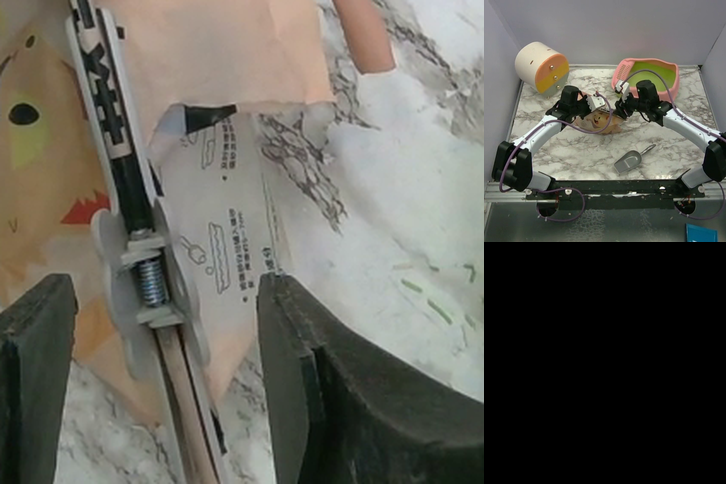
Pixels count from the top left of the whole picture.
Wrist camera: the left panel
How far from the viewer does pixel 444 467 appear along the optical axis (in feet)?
0.166

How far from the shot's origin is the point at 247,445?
1.042 feet

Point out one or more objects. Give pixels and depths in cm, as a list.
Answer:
- clip (130,183): 17.8 cm

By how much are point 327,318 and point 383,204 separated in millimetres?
235

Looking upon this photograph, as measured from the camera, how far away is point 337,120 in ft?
1.135

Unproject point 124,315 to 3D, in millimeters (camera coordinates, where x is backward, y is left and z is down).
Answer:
(-175, 31, 19)

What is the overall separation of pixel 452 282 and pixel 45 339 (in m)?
0.263

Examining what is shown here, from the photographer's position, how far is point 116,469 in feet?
1.016

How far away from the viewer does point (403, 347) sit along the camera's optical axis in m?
0.333

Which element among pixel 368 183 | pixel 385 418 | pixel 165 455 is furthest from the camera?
pixel 368 183

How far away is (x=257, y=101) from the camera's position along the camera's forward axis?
0.212 m

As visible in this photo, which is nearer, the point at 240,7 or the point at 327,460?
the point at 327,460

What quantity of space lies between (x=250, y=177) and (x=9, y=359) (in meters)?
0.156

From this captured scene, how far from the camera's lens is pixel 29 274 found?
0.222 metres

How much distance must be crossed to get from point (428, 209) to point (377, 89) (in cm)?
6.7

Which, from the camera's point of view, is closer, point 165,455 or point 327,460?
point 327,460

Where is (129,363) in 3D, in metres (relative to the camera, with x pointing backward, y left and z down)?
(-0.178, 0.030, 0.032)

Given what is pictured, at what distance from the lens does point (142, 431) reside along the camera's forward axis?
313 mm
